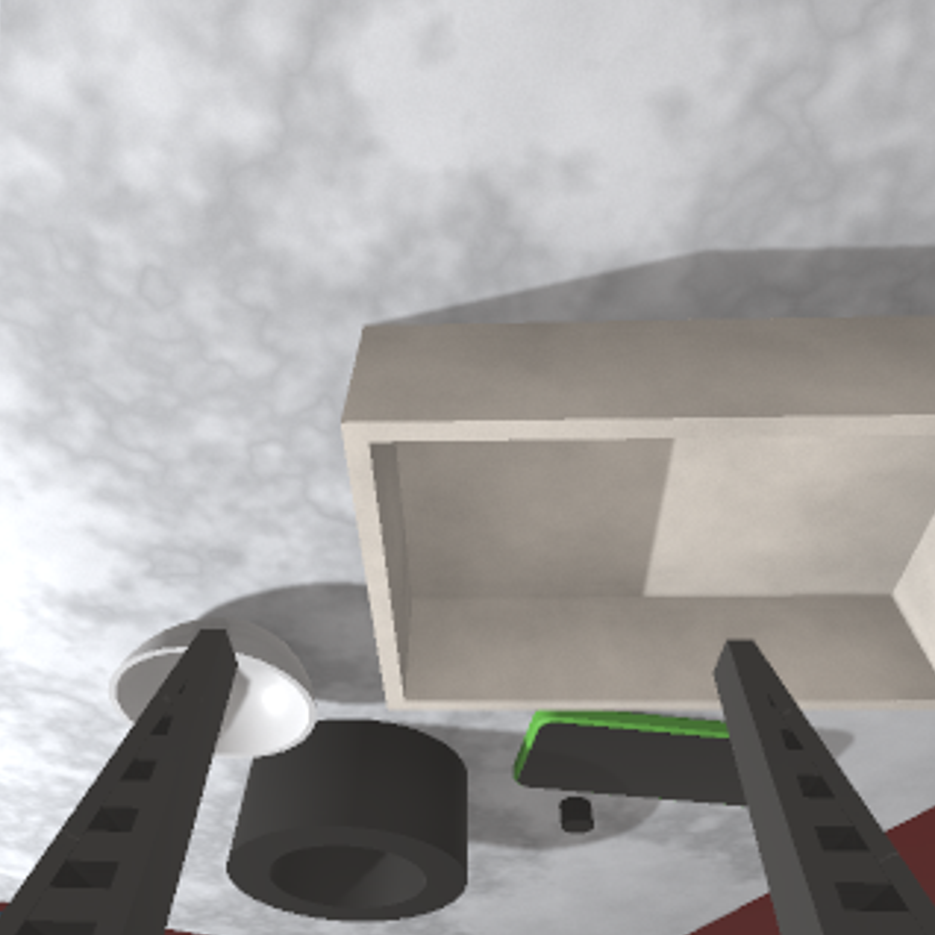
Prompt: How far does the hand need to go straight ahead to be even with the roll of tape at pixel (354, 804)? Measure in centimetres. Roughly is fine. Number only.
Response: 6

Prompt: Checking: how far is the tray at pixel (727, 521) from my camera right now? Measure in centimetres. Roughly is fine. Number only.
Response: 25

Prompt: how far the cap at pixel (577, 815) from gripper fingers
Measure in centimetres. Roughly is fine. Number only.
Response: 33

Prompt: How far forward of the tool tip is the phone at pixel (630, 757), along the tool axis? Measure in centimetres. Roughly is fine. Number only.
Response: 9

